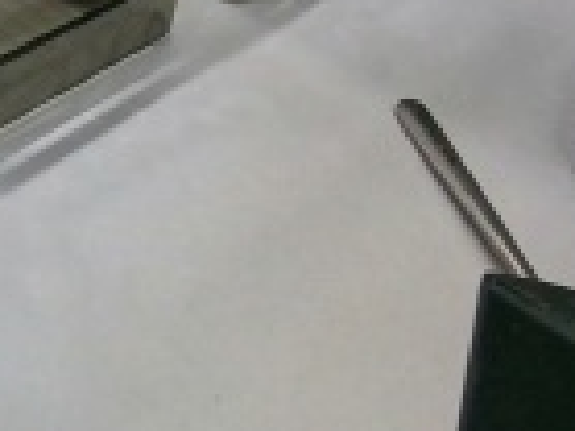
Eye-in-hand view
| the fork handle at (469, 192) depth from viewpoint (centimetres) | 33.9 |
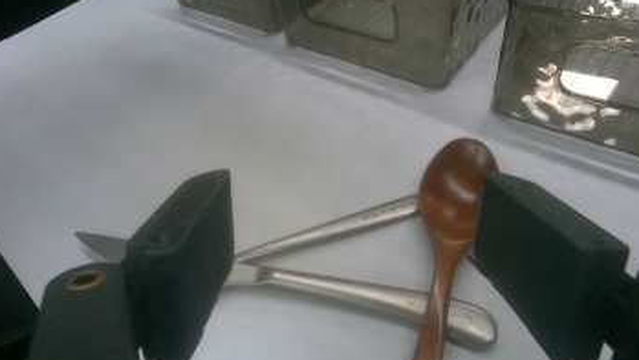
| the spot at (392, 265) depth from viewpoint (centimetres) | 20.5 |
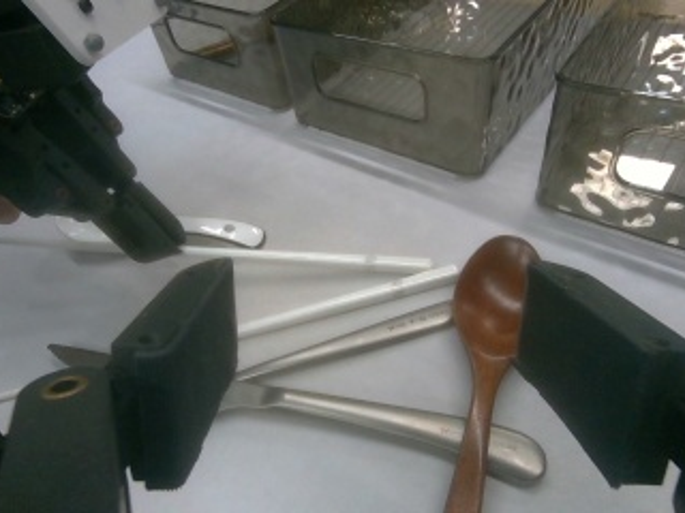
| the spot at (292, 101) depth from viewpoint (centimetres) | 33.9 |
